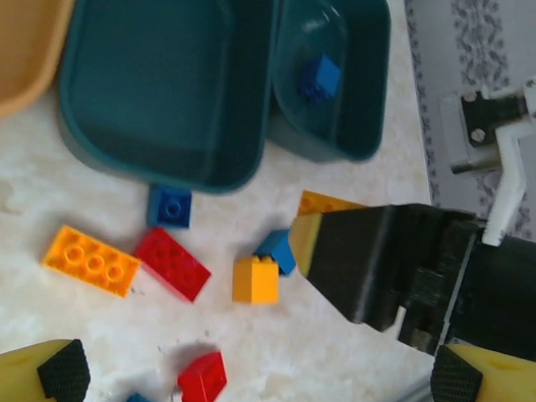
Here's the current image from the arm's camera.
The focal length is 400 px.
> Horizontally in the image, is the red lego at <172, 264> on the left or the right of the orange container at <0, 45>?
Right
> How far should the red lego at <172, 264> move left/right, up/down and forward/back, in the camera's frame, to reach where the blue brick at <169, 203> is?
0.1 inches to the left; 2.0 inches up; 0.1 inches forward
> Does the red lego at <172, 264> come in narrower than 0.56 inches? Write 1 for yes and 0 for no.
0
